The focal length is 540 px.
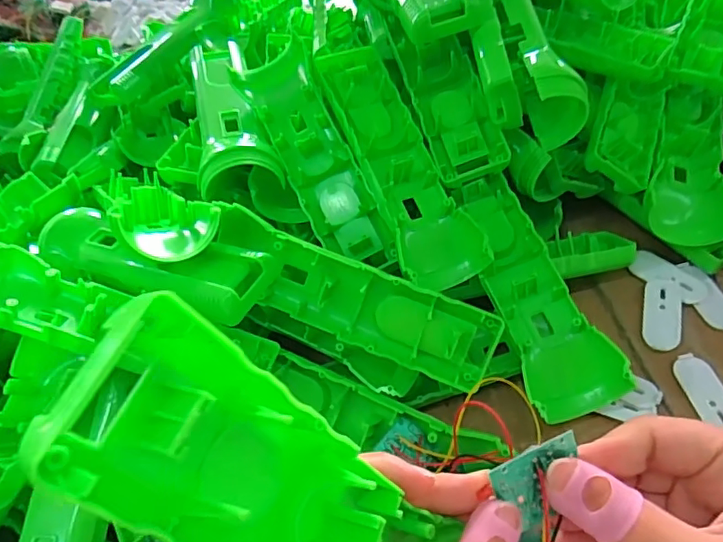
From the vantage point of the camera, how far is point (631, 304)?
0.337 meters

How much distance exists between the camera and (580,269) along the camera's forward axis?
1.076ft

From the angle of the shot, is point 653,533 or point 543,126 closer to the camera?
point 653,533

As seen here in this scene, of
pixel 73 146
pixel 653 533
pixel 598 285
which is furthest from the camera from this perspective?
pixel 73 146

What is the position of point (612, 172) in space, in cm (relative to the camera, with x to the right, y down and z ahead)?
(15.1, -5.9, 32.6)

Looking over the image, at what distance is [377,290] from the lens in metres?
0.288

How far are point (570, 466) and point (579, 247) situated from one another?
0.198m

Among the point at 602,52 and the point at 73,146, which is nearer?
the point at 602,52

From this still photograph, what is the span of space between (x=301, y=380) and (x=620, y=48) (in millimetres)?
277

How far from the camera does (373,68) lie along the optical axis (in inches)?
13.62

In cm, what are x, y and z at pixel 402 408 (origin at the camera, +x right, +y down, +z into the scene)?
(2.1, 7.0, 27.7)

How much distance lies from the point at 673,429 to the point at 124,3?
79.7cm

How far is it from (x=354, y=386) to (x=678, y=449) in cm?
14.6

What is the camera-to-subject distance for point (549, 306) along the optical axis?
1.013 ft

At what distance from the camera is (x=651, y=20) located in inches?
17.19

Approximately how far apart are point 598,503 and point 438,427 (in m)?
0.104

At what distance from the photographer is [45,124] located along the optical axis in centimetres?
47.0

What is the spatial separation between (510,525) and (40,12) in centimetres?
77.0

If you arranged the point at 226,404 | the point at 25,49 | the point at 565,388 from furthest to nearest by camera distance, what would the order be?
the point at 25,49 > the point at 565,388 > the point at 226,404

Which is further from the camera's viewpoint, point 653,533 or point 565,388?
point 565,388

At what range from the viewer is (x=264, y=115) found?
1.110 ft

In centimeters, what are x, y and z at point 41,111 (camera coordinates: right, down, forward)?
(-28.2, -14.1, 47.8)

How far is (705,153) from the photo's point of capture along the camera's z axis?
1.123 feet
